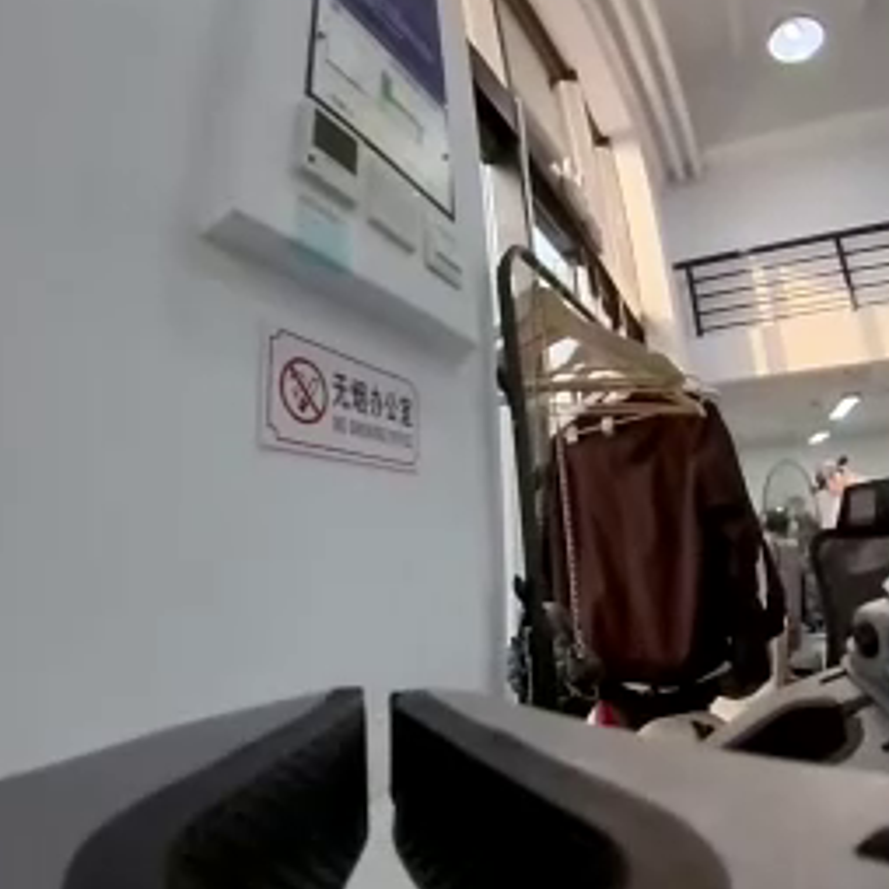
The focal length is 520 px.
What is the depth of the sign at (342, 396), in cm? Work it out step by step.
True size ≈ 10.7 cm
Opposite edges: (333, 455), (349, 359)
Apparent size = √((349 − 333)² + (455 − 359)²) = 97 px
Depth = focal length × true size / apparent size = 520 × 10.7 / 97 = 57.4 cm
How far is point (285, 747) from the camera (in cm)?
8.2
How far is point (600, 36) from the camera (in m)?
3.281
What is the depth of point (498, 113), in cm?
176.3
